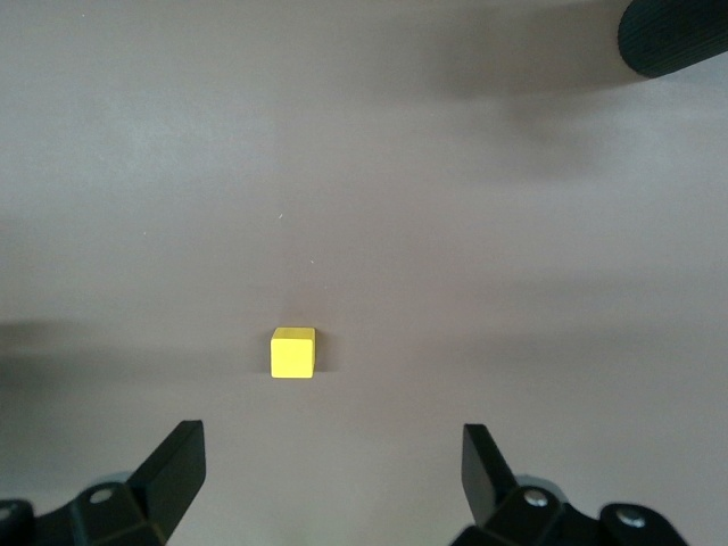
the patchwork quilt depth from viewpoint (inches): not in frame
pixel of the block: (292, 353)
